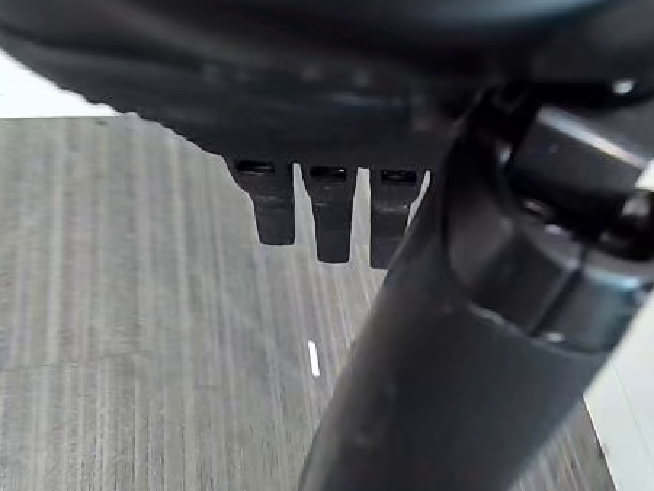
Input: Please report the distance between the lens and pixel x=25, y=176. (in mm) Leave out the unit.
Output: 735
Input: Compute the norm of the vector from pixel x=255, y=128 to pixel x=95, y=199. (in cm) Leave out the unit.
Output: 73.3
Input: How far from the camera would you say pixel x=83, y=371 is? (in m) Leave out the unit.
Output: 0.604
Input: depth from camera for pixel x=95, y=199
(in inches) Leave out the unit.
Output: 28.6
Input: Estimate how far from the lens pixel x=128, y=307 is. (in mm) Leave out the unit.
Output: 648
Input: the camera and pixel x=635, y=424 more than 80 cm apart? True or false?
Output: false
